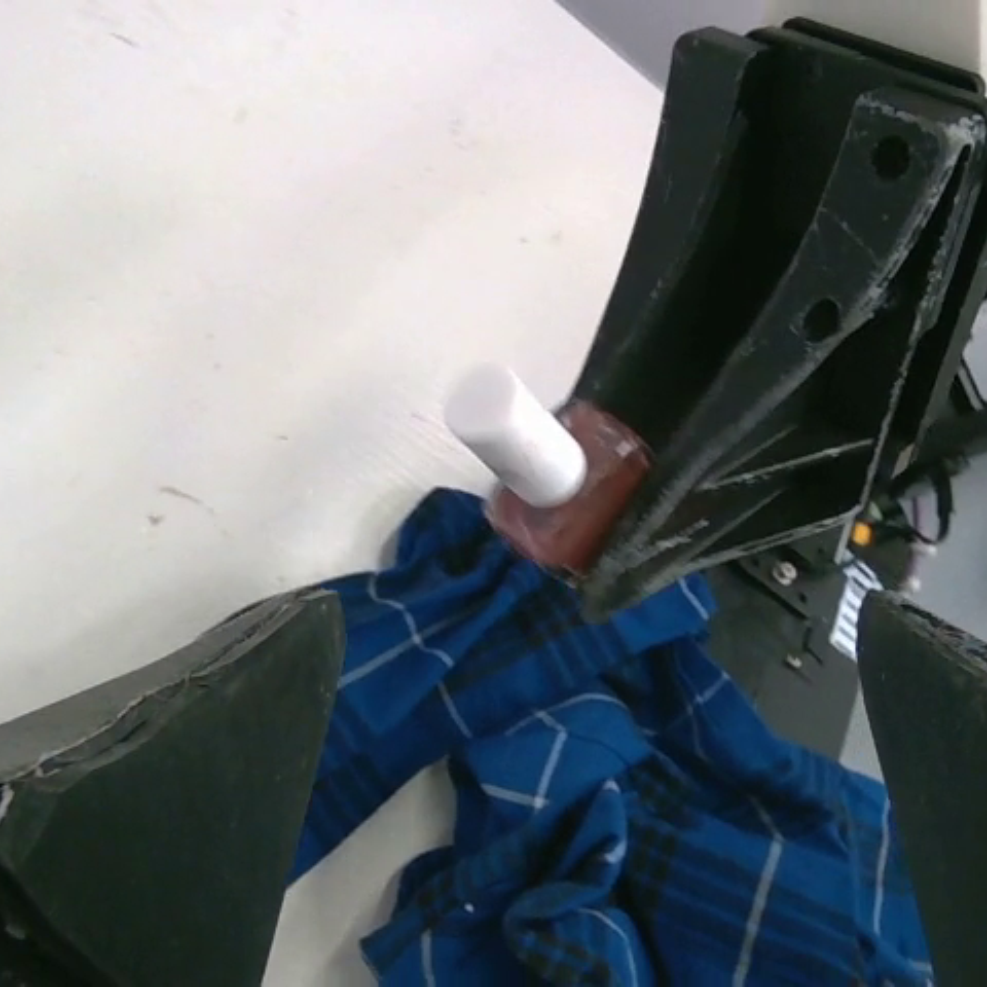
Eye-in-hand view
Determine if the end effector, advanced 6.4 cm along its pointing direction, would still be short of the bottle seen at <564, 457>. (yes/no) No
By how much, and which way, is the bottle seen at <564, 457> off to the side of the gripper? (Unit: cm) Left by 0.6 cm
